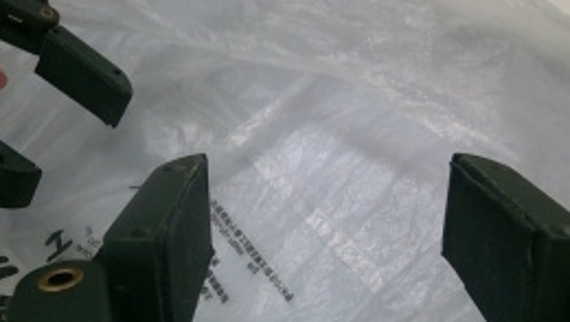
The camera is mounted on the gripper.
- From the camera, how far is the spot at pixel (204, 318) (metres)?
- It's about 0.185 metres away.
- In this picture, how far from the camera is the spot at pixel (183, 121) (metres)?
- Maybe 0.243 metres.
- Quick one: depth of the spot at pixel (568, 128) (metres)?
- Roughly 0.175 metres from the viewpoint.
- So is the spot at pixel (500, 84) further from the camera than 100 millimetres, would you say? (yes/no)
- Yes
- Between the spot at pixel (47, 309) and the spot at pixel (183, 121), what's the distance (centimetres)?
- Straight line: 18.6 centimetres.
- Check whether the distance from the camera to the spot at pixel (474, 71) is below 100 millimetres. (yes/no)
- No
